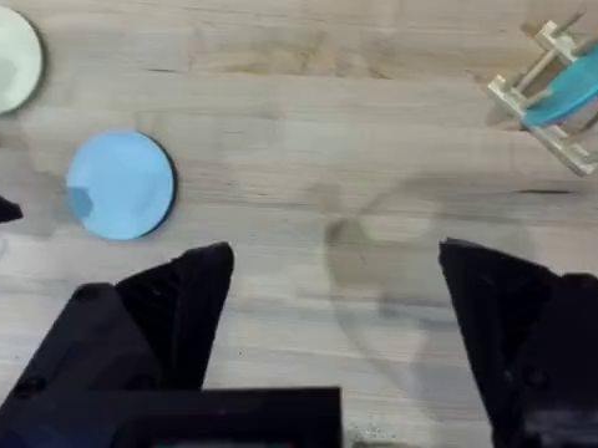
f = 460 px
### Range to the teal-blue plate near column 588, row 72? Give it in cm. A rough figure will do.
37 centimetres

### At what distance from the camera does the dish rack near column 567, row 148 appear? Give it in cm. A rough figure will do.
43 centimetres

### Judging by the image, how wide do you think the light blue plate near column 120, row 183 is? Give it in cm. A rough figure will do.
12 centimetres

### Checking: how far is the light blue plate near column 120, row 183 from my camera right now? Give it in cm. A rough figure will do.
48 centimetres

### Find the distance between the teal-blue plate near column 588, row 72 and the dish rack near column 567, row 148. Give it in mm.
83 millimetres

